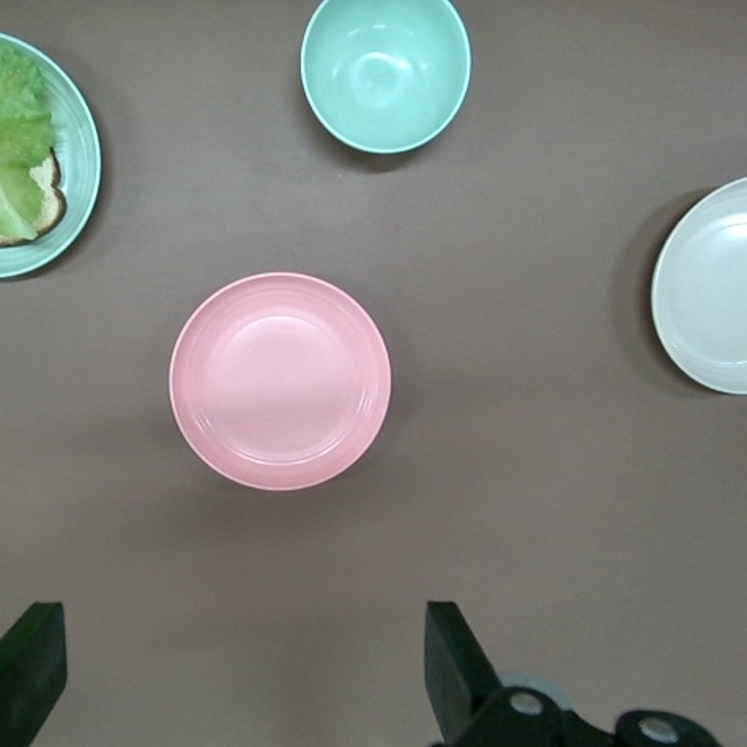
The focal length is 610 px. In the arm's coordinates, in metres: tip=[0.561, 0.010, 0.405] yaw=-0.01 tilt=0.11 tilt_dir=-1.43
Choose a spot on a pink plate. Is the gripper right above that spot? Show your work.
Pink plate: pixel (278, 377)
Where the gripper would land: (266, 367)
Gap right in the picture ≈ 0.010 m
Gap up in the picture ≈ -0.010 m
Picture right, in the arm's axes = (cos(yaw), sin(yaw)) = (cos(-0.01), sin(-0.01)) = (1.000, -0.010)
Picture up, in the arm's axes = (-sin(yaw), cos(yaw)) = (0.010, 1.000)
Move = gap right × picture right + gap up × picture up = 0.010 × (1.000, -0.010) + (-0.010) × (0.010, 1.000) = (0.010, -0.010) m
Goal = tip + move = (0.561, 0.010) + (0.010, -0.010) = (0.571, 0.000) m
Length of the move = √(0.010² + (-0.010)²) = 0.014 m
Lined up (within 0.02 m)? 0.014 < 0.02, so yes
